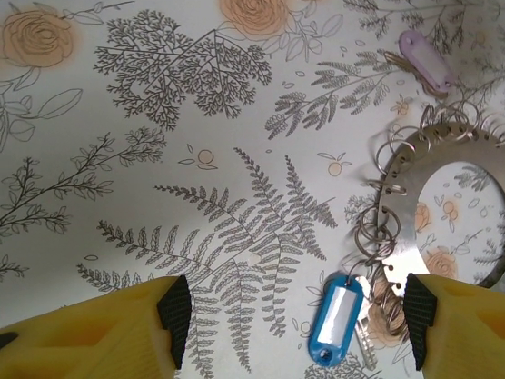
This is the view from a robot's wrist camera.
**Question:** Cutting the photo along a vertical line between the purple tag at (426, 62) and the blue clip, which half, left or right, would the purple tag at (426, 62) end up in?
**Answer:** Right

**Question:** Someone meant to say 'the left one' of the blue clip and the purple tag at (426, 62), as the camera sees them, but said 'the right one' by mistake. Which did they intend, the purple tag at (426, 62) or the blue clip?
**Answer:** The blue clip

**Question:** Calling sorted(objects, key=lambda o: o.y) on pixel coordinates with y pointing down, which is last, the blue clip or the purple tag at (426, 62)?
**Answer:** The blue clip

